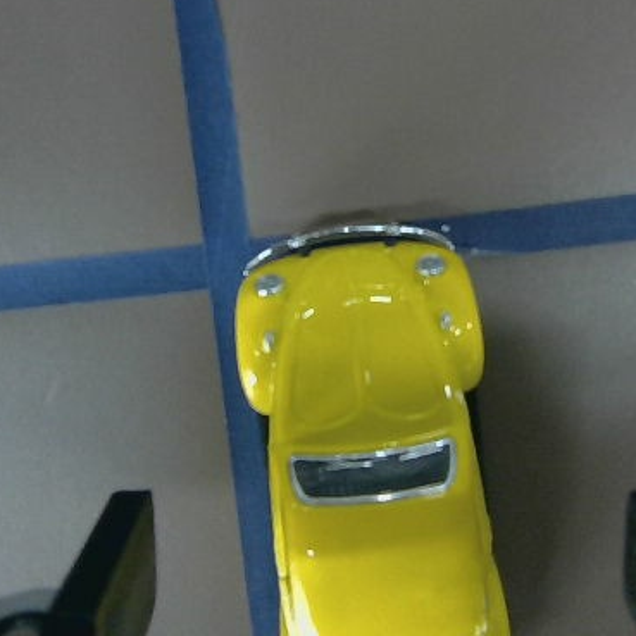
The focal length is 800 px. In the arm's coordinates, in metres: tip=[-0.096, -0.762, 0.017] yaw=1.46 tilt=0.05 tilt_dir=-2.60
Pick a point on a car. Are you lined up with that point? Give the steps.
Car: at (359, 338)
Spot straight below the gripper: (385, 512)
Offset right in the image ~ -0.004 m
Offset up in the image ~ 0.037 m
Image right, in the arm's axes = (cos(yaw), sin(yaw)) = (cos(1.46), sin(1.46)) = (0.111, 0.994)
Image up, in the arm's axes = (-sin(yaw), cos(yaw)) = (-0.994, 0.111)
Move = offset right * image right + offset up * image up = -0.004 * (0.111, 0.994) + 0.037 * (-0.994, 0.111) = (-0.037, 0.000) m
Target = tip + move = (-0.096, -0.762) + (-0.037, 0.000) = (-0.133, -0.762) m
Length of the move = sqrt((-0.037)**2 + 0.000**2) = 0.037 m
Lined up (within 0.02 m)? 0.037 >= 0.02, so no
